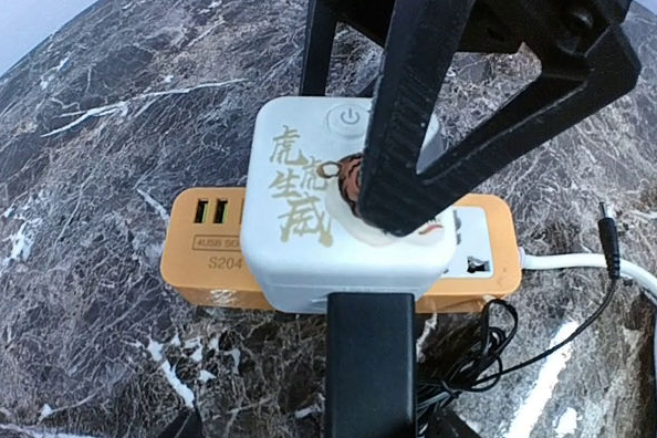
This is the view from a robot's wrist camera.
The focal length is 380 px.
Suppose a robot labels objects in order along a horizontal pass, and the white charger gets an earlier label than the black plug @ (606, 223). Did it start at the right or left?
left

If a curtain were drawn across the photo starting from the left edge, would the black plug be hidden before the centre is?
no

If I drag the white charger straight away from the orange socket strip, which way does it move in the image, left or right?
right

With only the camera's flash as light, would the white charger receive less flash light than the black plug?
no

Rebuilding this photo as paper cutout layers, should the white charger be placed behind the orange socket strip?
no

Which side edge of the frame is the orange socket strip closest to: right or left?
left

